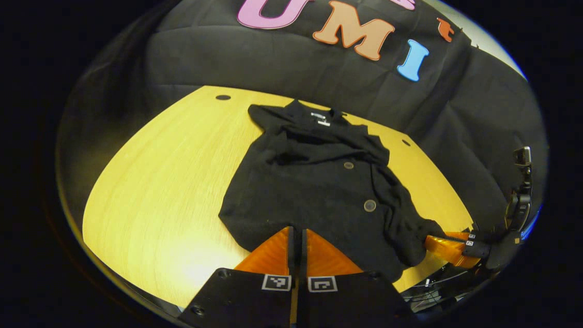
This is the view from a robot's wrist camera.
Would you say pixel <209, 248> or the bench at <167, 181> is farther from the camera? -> bench at <167, 181>
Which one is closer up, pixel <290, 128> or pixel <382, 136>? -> pixel <290, 128>
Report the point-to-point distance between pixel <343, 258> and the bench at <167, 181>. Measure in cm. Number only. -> 24.9
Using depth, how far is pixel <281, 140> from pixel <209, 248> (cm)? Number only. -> 22.2
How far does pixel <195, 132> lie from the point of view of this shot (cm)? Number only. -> 29.7
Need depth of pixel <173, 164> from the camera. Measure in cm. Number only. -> 22.1
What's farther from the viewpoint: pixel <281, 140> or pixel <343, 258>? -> pixel <281, 140>
